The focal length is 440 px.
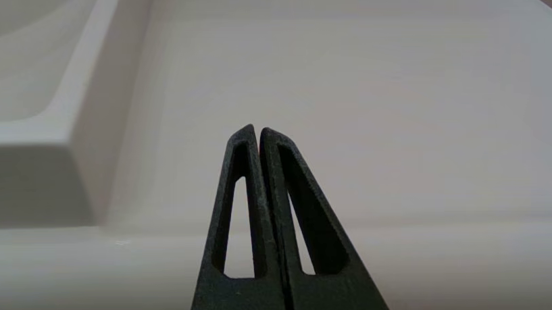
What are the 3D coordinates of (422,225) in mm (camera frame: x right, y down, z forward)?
(71, 34, 222)

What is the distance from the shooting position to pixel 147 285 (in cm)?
18.5

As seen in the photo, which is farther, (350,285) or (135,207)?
(135,207)

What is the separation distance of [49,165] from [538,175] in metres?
0.258

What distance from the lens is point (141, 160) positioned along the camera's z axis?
246 mm

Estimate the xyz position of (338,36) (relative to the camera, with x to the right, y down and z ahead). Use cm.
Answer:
(5.0, -9.7, 36.6)

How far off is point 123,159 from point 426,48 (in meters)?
0.250

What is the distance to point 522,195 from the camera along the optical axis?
9.78 inches

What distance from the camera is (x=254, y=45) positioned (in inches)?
13.71

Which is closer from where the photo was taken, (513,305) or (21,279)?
(21,279)

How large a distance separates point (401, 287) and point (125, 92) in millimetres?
199

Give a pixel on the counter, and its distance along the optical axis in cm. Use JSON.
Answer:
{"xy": [370, 63], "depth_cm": 33.8}

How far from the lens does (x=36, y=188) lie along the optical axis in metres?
0.184

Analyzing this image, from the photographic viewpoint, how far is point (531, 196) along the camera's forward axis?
24.9 centimetres

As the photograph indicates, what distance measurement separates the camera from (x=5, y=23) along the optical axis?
41.5 centimetres

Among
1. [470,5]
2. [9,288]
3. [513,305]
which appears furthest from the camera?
[470,5]

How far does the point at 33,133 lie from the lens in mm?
174

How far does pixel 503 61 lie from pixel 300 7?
0.564ft
